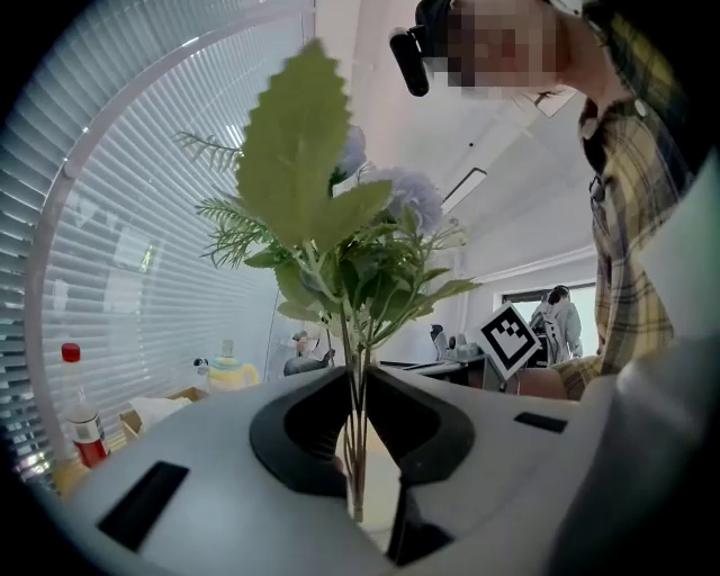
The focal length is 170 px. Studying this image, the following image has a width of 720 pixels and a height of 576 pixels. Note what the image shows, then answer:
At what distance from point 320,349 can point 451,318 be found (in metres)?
3.202

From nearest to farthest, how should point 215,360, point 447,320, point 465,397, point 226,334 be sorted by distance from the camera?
point 465,397, point 215,360, point 226,334, point 447,320

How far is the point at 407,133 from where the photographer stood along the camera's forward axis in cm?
185.3

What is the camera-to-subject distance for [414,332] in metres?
3.503

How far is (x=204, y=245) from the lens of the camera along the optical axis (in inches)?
15.66

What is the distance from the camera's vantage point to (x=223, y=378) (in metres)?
0.354

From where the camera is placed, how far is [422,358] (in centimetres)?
338.2

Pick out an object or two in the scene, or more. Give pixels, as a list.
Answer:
- flowers (338, 225)

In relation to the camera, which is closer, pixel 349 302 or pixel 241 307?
pixel 349 302

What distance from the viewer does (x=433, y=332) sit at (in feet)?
9.994

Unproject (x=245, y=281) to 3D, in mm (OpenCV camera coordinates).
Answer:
(-501, -15, 671)

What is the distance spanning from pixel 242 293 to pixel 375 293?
0.760 metres

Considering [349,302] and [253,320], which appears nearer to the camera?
[349,302]

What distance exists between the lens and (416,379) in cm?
7.9

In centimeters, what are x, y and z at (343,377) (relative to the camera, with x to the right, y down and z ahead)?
(-0.9, 5.2, 8.8)

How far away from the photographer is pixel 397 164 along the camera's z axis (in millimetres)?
2450

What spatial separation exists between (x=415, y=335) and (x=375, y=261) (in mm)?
3766

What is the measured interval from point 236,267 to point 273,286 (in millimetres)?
404
